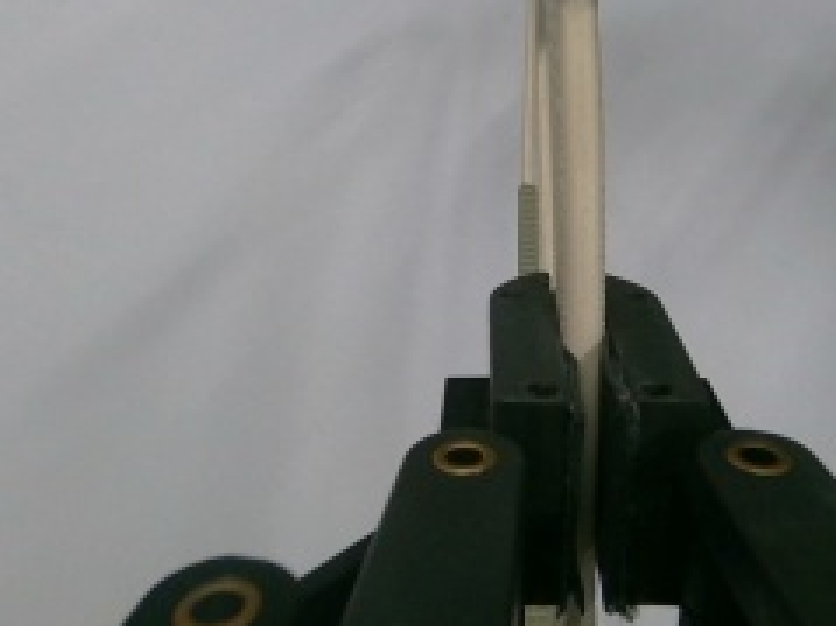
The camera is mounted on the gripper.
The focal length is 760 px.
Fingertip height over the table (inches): 5.1
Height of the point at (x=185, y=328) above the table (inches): 0.0
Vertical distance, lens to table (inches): 8.8
